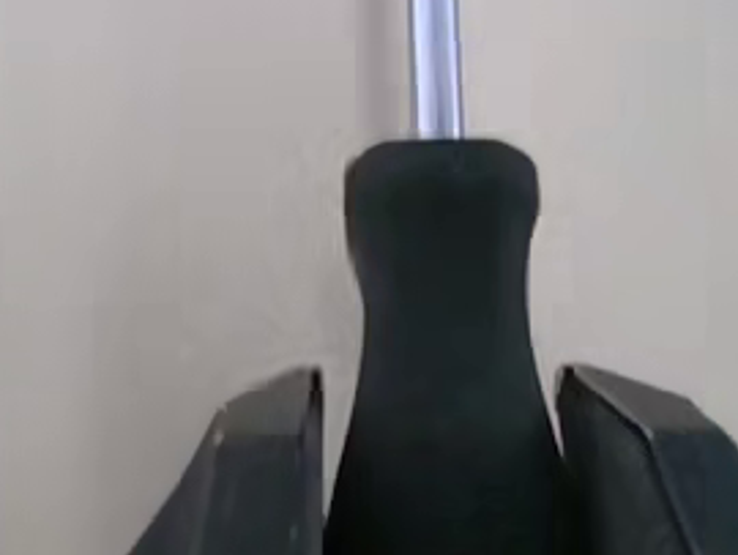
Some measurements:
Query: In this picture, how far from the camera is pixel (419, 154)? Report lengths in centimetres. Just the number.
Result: 10.2
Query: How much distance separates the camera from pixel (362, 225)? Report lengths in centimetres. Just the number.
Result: 10.1
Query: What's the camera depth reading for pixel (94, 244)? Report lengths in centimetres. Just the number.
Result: 11.9
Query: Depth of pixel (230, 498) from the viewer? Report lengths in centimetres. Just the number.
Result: 7.0
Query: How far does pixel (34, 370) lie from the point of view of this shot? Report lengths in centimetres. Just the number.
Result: 11.1
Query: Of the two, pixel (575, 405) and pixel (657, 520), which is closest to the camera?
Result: pixel (657, 520)
